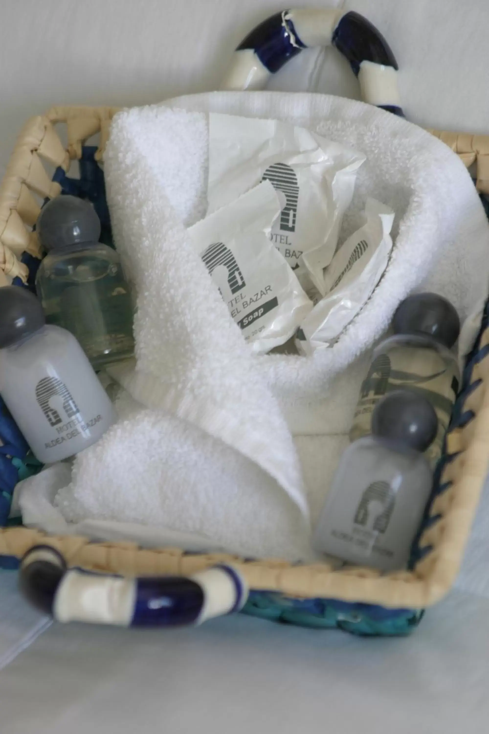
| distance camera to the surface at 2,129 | 637 mm |
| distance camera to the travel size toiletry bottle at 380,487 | 401 mm |
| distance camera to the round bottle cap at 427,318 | 447 mm |
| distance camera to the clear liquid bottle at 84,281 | 484 mm |
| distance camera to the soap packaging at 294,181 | 499 mm |
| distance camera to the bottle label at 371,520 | 398 mm |
